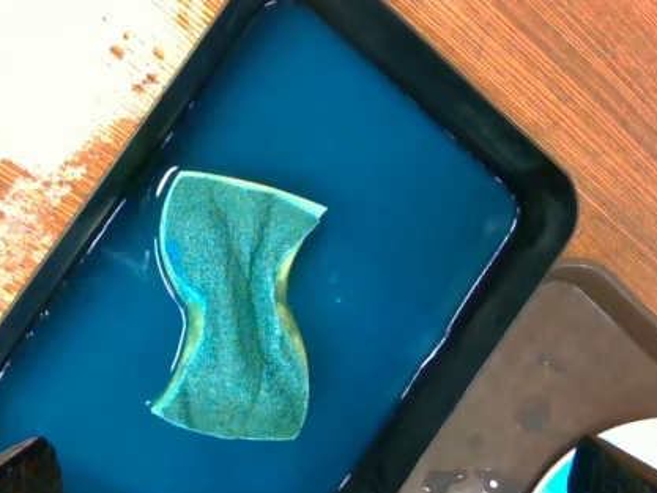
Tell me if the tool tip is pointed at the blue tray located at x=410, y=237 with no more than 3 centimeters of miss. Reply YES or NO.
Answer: NO
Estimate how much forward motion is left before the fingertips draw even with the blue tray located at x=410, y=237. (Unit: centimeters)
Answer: 17.7 centimeters
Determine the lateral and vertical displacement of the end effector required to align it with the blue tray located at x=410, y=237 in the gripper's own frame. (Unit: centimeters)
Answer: right 4.9 centimeters and down 2.2 centimeters
